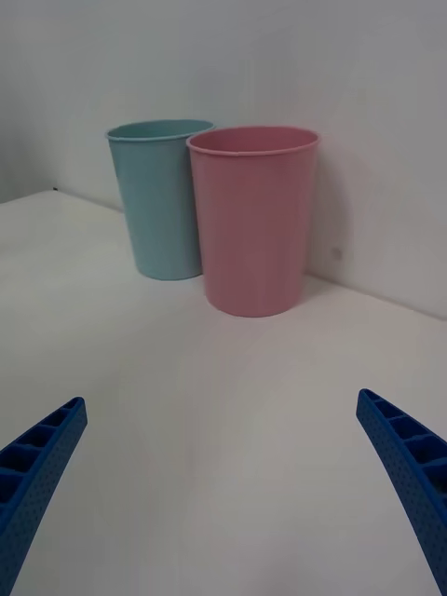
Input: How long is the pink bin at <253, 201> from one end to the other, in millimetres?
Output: ~265 millimetres
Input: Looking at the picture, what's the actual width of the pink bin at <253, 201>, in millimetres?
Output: ~140 millimetres
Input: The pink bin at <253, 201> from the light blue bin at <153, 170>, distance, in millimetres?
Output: ~167 millimetres
